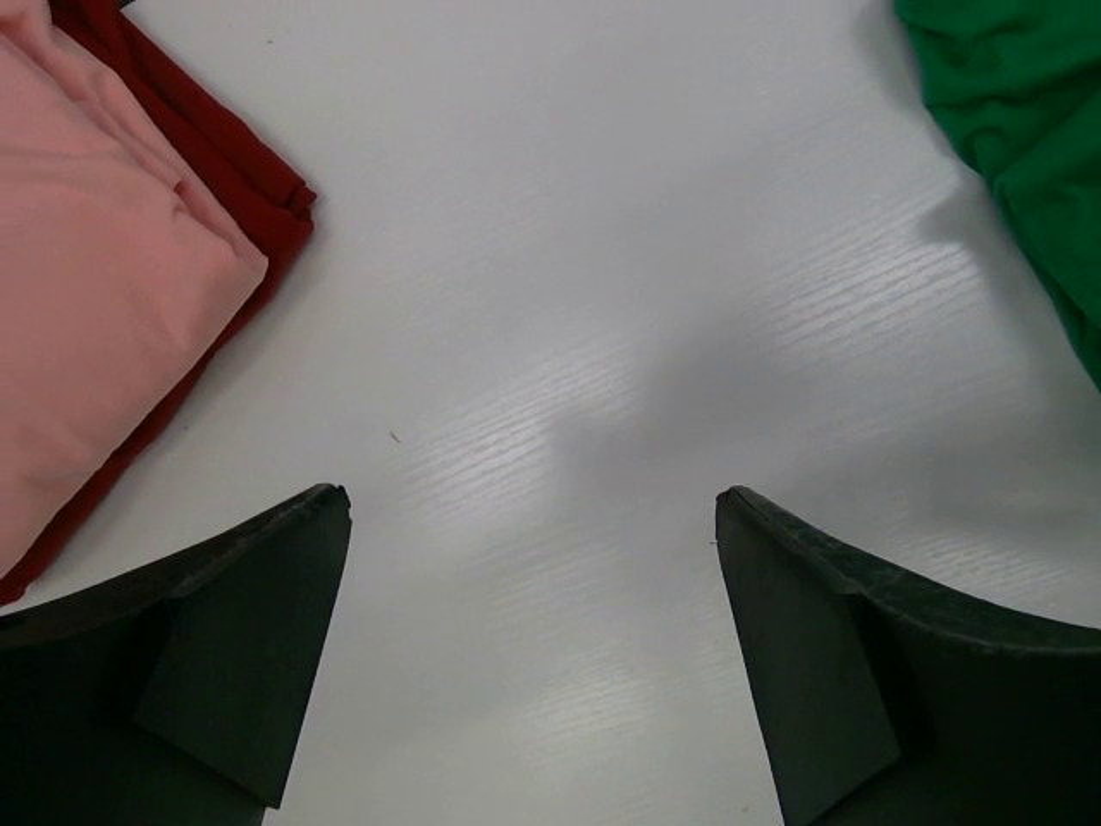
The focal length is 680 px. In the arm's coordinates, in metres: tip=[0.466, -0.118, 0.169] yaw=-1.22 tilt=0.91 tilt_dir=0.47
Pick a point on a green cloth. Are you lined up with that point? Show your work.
Green cloth: at (1010, 67)
Going straight down, the gripper lands at: (596, 463)
Gap right in the image ~ 0.156 m
Gap up in the image ~ 0.145 m
Image right, in the arm's axes = (cos(yaw), sin(yaw)) = (cos(-1.22), sin(-1.22)) = (0.344, -0.939)
Image up, in the arm's axes = (-sin(yaw), cos(yaw)) = (0.939, 0.344)
Move = gap right * image right + gap up * image up = 0.156 * (0.344, -0.939) + 0.145 * (0.939, 0.344) = (0.190, -0.097) m
Target = tip + move = (0.466, -0.118) + (0.190, -0.097) = (0.656, -0.215) m
Distance to move = sqrt(0.190**2 + (-0.097)**2) = 0.213 m
Lined up (within 0.02 m)? 0.213 >= 0.02, so no
